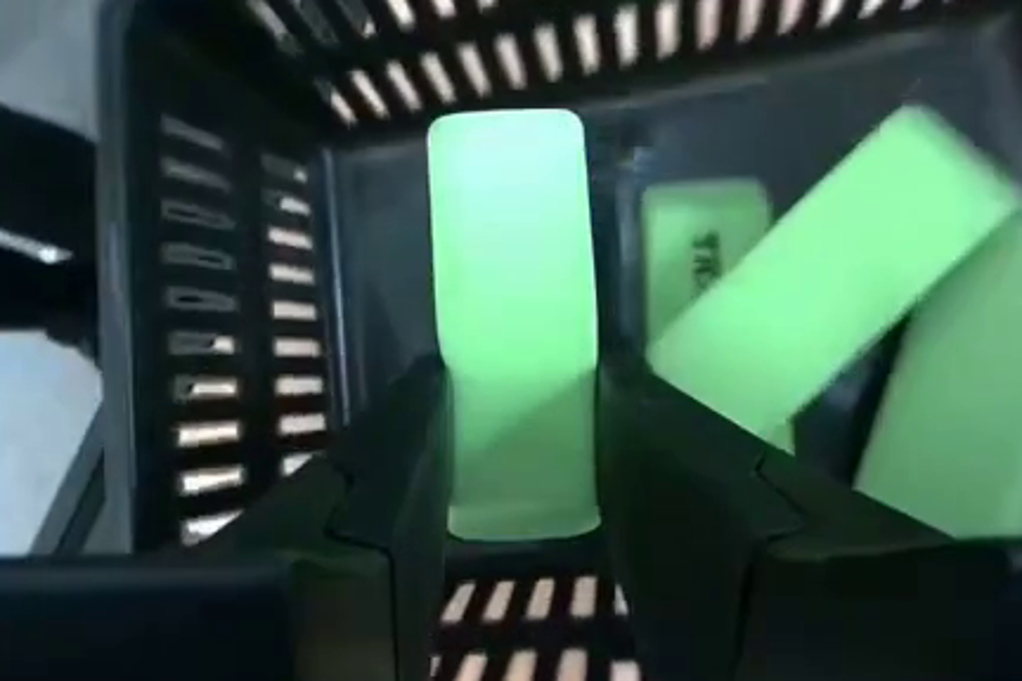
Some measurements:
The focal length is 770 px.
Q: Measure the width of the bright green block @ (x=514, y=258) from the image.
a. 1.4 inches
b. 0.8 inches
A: b. 0.8 inches
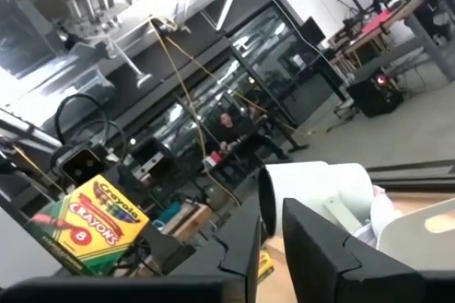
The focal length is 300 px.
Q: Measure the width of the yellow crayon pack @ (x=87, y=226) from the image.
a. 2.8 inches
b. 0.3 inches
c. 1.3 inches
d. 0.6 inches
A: a. 2.8 inches
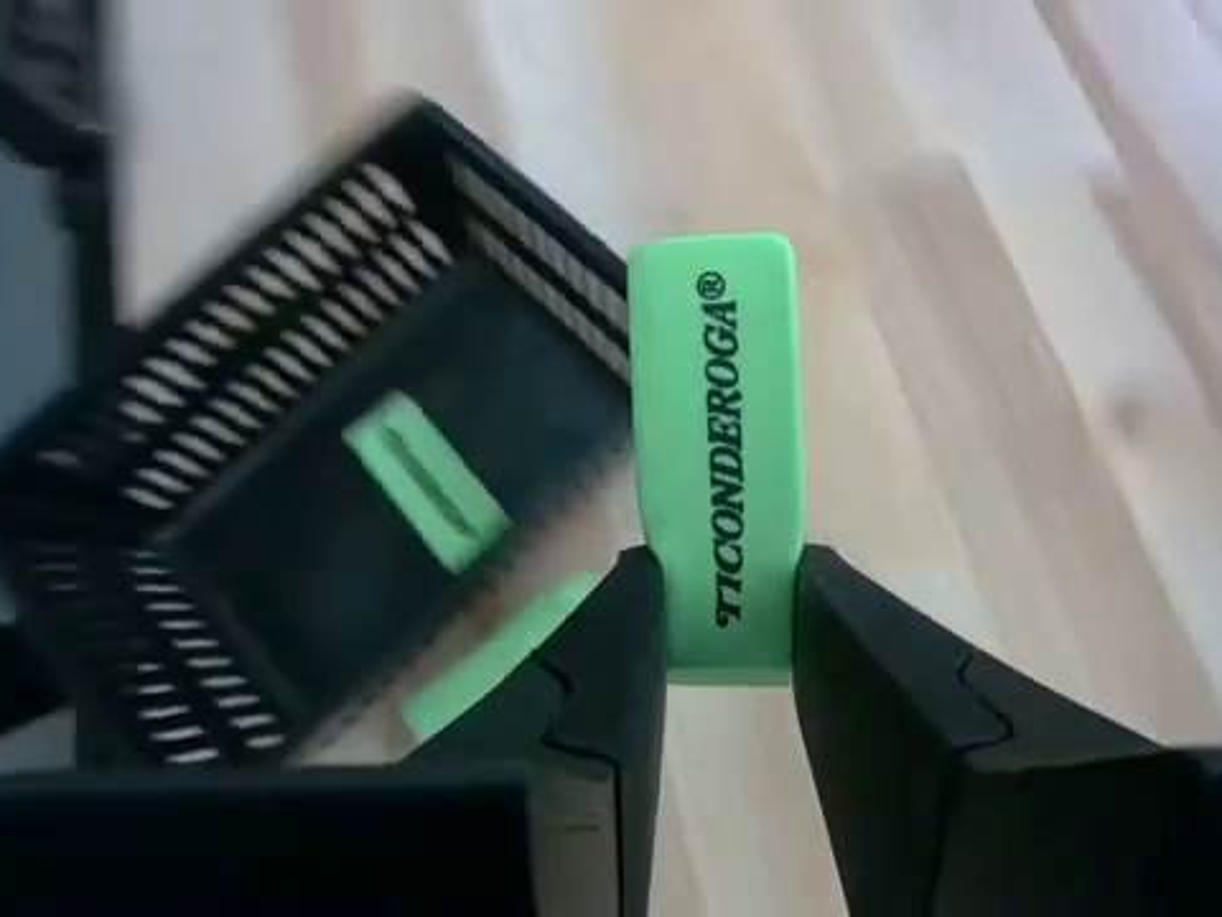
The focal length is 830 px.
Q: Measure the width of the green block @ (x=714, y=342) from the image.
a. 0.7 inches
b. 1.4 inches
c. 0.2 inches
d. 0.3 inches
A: a. 0.7 inches
